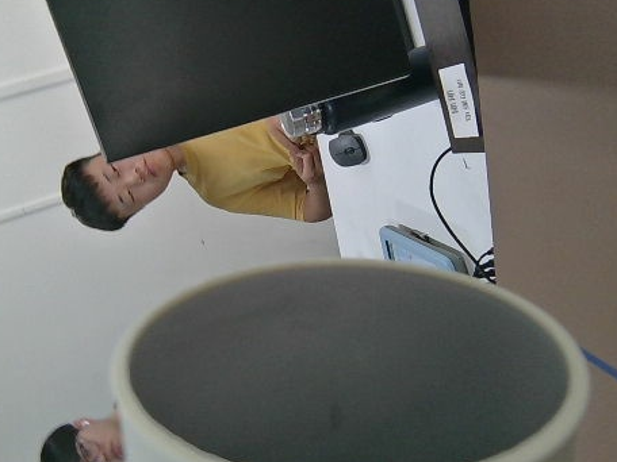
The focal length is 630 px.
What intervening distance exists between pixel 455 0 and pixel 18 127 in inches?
78.28

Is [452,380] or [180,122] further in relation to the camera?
[180,122]

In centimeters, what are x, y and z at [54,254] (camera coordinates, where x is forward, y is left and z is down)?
(239.0, 98.3, 9.2)

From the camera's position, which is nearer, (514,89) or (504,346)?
(504,346)

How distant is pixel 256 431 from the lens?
0.138m

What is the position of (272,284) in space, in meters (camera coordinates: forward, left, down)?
(0.141, 0.008, 0.012)

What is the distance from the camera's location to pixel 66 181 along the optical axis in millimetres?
1523

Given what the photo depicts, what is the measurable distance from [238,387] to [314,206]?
1.478 m

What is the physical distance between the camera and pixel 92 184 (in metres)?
1.522

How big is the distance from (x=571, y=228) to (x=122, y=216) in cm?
123.2

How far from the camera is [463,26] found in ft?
2.101

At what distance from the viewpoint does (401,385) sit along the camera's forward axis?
14.2 cm

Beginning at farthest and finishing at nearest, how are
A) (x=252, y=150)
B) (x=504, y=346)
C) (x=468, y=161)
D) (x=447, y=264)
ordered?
(x=252, y=150) > (x=447, y=264) > (x=468, y=161) > (x=504, y=346)

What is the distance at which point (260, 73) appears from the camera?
1.893 ft

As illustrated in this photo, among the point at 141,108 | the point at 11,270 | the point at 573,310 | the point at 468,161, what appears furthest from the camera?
the point at 11,270

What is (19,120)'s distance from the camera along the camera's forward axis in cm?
221.3

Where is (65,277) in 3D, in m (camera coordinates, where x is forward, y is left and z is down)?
(2.430, 0.957, 0.184)

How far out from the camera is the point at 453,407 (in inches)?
5.56

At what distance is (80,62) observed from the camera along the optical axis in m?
0.518

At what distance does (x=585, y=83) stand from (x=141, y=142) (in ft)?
1.194

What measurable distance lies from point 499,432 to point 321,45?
50.9cm

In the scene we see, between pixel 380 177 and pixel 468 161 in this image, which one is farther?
pixel 380 177

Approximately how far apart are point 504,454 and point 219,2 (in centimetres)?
52.3
